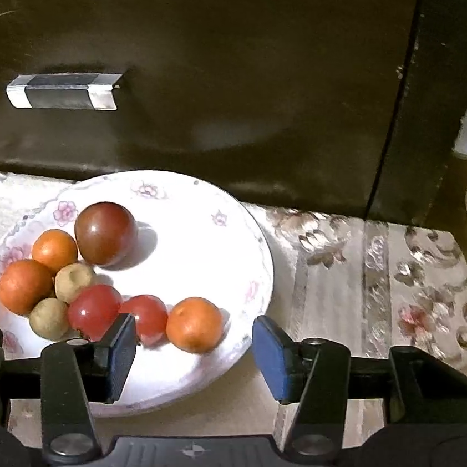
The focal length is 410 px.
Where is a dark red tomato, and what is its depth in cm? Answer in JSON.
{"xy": [92, 310], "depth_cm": 21.8}
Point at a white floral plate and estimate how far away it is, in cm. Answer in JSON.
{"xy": [200, 245], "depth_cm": 27.0}
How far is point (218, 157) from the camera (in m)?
0.290
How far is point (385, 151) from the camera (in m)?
0.248
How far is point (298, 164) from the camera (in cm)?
27.5
